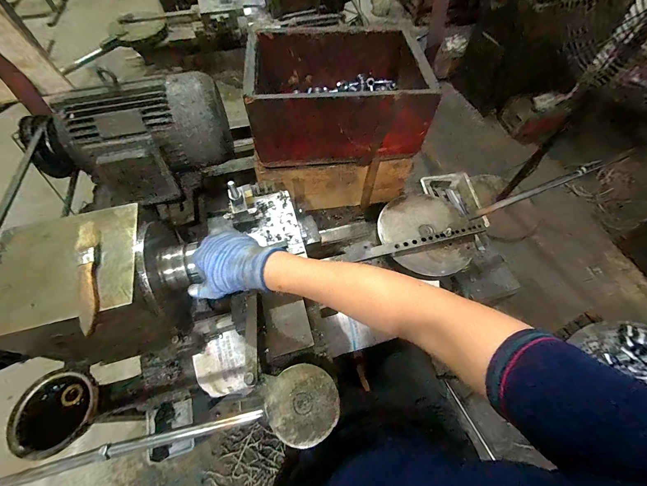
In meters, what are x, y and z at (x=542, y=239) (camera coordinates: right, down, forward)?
(1.195, -0.021, 1.562)

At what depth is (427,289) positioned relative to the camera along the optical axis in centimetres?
29.4

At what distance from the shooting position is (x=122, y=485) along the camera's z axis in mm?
1055

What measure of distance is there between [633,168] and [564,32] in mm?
832

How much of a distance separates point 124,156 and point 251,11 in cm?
90.3

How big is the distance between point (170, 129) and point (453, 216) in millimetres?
593

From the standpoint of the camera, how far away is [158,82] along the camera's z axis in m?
0.574

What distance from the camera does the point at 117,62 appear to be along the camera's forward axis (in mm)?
1097

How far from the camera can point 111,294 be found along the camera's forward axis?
1.128ft

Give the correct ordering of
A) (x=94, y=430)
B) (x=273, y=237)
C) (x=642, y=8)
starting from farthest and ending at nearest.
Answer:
(x=642, y=8)
(x=94, y=430)
(x=273, y=237)

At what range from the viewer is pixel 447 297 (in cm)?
28.5

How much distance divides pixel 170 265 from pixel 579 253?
6.602ft

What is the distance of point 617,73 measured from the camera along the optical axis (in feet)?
5.521

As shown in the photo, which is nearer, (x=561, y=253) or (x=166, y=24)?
(x=166, y=24)

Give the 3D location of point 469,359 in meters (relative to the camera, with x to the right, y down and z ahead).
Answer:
(0.132, 0.105, 0.257)

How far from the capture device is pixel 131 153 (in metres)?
0.521

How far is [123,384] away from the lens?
564mm

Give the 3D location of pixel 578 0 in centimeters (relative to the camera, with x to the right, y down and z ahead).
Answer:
(120.1, -114.0, 134.6)

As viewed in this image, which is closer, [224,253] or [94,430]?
[224,253]

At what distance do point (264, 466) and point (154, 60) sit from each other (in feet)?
5.235

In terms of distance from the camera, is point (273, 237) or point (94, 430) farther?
point (94, 430)

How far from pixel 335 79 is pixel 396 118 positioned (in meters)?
0.256

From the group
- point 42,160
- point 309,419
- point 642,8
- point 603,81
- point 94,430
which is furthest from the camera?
point 603,81
